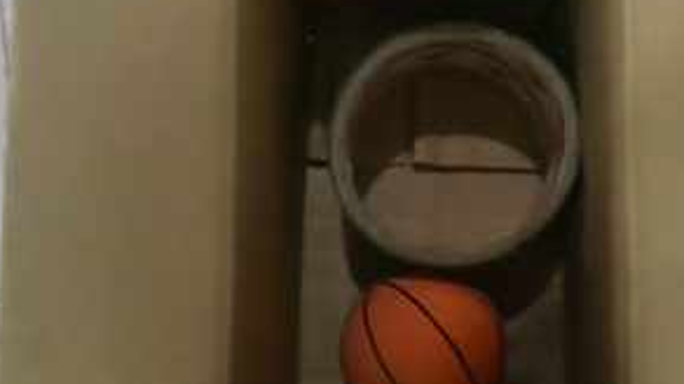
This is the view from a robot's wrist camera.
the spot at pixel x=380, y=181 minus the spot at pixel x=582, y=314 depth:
0.070 meters
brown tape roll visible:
yes
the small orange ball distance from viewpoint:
0.356 meters
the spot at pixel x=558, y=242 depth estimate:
0.409 meters
